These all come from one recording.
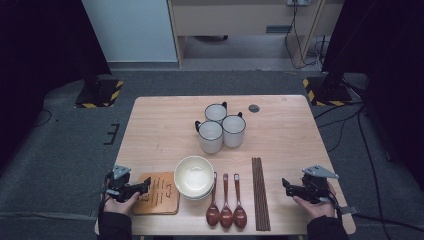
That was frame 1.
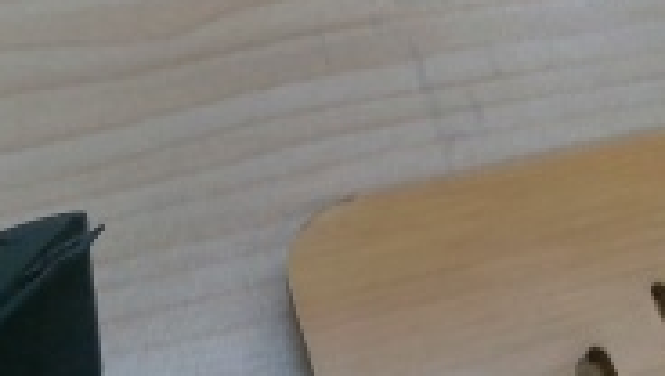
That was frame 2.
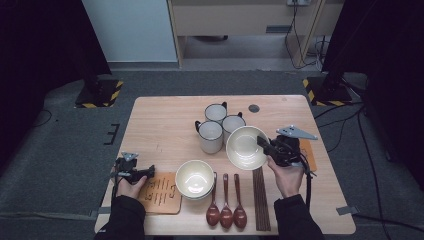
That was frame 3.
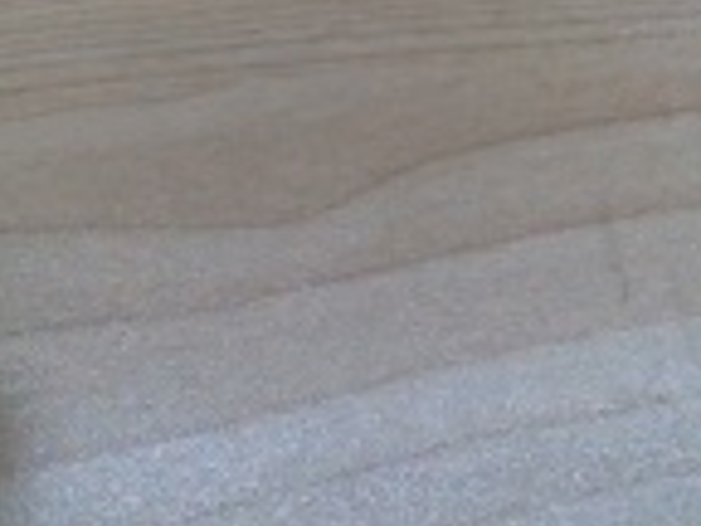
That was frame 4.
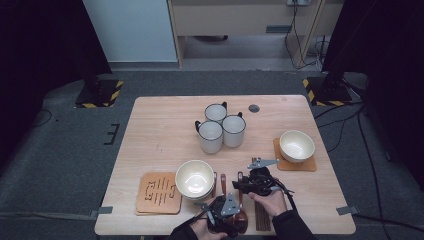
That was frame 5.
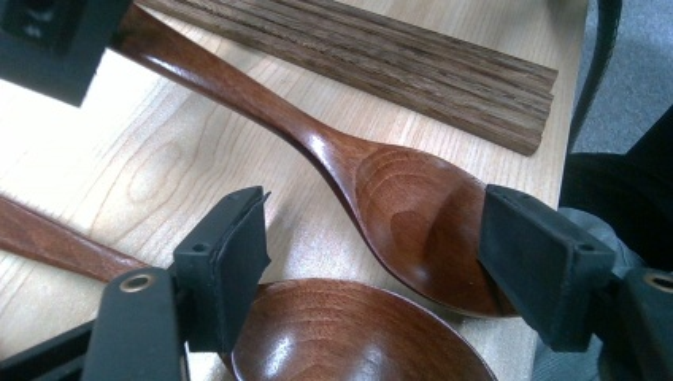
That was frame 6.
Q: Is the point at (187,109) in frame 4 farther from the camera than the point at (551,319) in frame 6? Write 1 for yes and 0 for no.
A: 1
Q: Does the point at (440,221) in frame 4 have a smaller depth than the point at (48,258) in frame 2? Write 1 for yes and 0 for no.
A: 0
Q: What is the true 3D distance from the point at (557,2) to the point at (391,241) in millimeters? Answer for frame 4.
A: 37 mm
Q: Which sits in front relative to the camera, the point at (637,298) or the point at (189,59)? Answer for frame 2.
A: The point at (637,298)
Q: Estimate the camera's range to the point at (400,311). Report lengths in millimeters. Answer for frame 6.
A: 87 mm
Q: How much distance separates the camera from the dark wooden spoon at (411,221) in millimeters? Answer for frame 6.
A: 88 mm
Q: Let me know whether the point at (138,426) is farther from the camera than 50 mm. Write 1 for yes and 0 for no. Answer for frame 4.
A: 1
